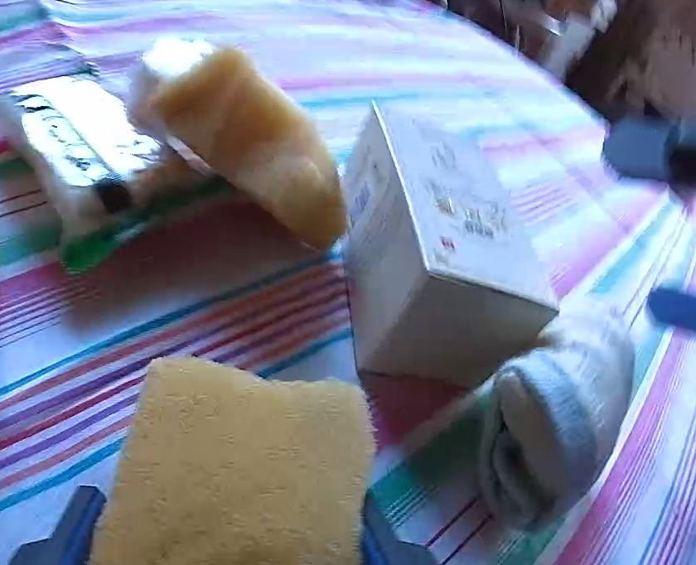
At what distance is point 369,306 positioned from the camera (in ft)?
0.563

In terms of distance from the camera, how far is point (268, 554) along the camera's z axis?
88 millimetres

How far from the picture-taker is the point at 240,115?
0.519 feet

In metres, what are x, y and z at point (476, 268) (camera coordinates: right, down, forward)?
(0.038, -0.005, 0.147)

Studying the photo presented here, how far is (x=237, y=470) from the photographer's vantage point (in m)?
0.098

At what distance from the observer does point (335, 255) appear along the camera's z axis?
20.3 centimetres

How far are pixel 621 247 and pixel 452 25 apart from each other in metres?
0.387

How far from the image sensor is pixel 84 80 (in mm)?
186

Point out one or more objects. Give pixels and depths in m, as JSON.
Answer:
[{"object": "striped tablecloth", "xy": [149, 314], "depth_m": 0.151}, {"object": "rolled sock", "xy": [548, 412], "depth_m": 0.129}, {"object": "white box", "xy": [441, 247], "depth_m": 0.146}, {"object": "flat packet", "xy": [75, 148], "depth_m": 0.155}, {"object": "yellow sponge", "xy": [233, 514], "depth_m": 0.091}]

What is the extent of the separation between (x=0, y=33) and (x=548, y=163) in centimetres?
39.1

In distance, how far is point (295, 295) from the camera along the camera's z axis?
181 mm

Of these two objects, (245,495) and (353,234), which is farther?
(353,234)

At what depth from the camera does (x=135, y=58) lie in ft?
0.830

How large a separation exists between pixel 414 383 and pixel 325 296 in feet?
0.146

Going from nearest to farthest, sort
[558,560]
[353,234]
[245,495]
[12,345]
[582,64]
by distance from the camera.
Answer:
1. [245,495]
2. [12,345]
3. [558,560]
4. [353,234]
5. [582,64]

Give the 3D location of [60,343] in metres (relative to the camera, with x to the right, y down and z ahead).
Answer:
(-0.084, 0.016, 0.131)

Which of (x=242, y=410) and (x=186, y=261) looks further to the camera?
(x=186, y=261)

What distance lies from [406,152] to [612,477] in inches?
6.14
